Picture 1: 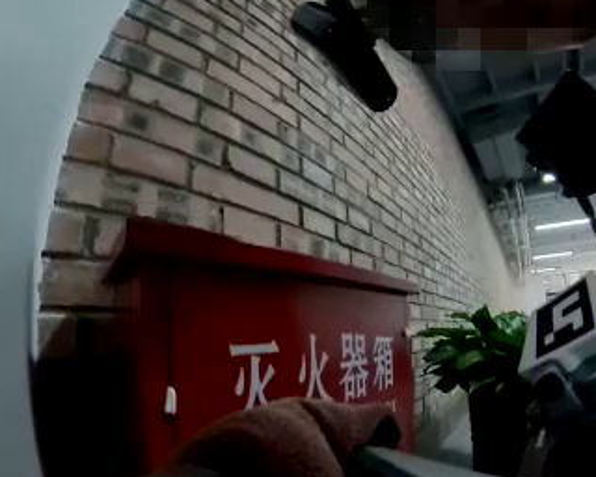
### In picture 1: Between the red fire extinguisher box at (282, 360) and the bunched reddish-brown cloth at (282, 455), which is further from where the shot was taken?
red fire extinguisher box

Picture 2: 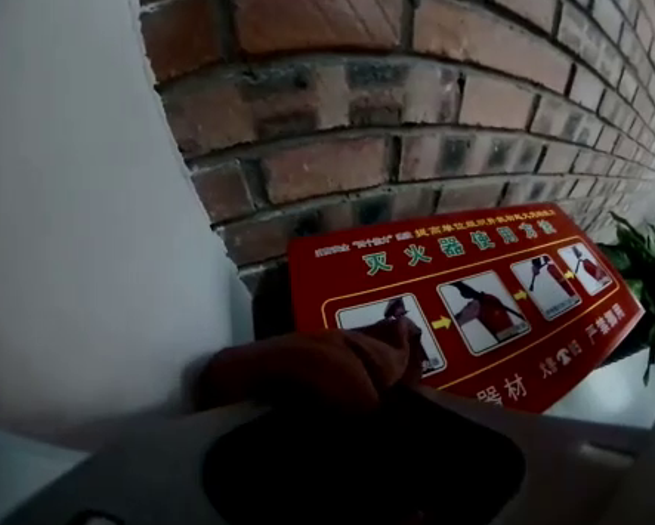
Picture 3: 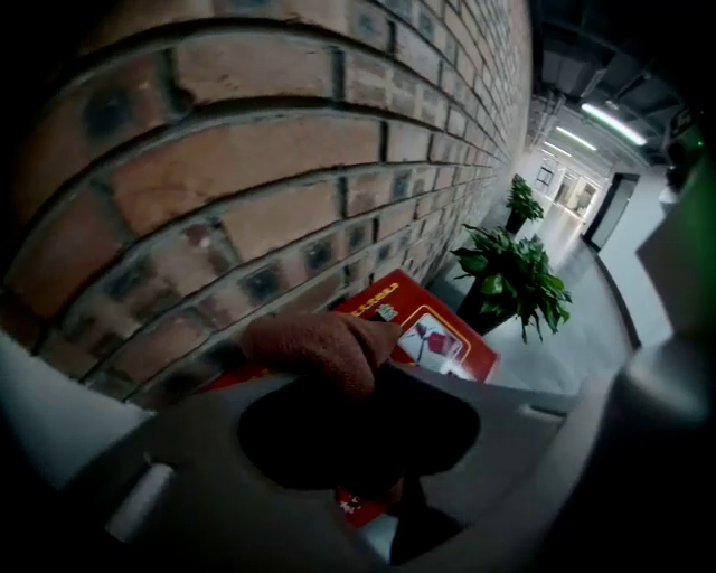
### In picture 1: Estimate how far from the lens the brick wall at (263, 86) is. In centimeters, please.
61

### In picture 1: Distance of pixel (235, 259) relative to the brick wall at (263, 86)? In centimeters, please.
55

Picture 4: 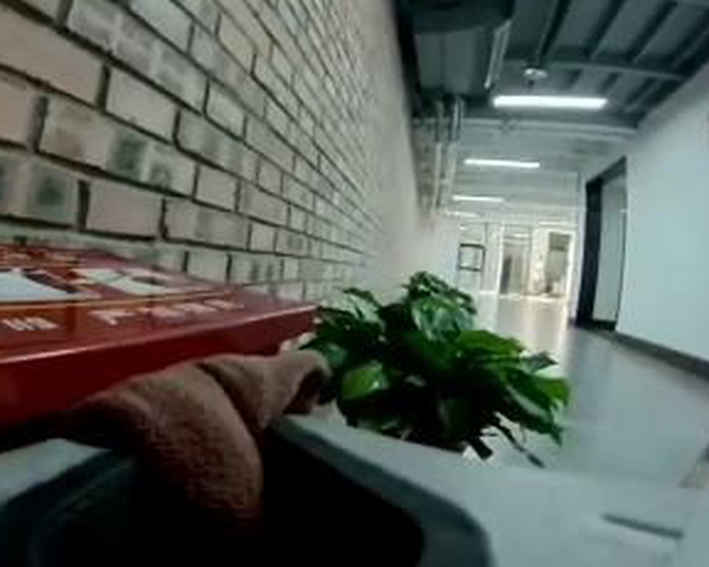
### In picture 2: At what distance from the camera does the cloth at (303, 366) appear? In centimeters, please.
8

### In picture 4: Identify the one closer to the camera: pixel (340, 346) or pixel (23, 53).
pixel (23, 53)

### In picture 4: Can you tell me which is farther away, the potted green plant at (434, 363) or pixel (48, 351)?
potted green plant at (434, 363)

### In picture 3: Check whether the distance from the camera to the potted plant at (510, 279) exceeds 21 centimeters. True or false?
true

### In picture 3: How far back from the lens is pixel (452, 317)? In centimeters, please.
21

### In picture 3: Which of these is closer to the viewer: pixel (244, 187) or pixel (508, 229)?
pixel (244, 187)

